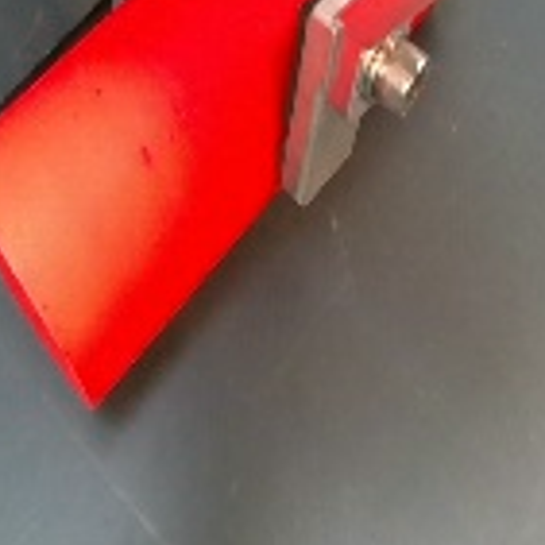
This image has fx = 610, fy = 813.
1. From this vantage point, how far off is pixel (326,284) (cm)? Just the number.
16.4
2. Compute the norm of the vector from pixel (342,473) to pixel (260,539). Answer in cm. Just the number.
2.2
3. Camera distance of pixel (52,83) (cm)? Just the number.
12.5
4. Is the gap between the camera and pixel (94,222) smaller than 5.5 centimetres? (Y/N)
N.
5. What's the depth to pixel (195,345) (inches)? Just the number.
6.1
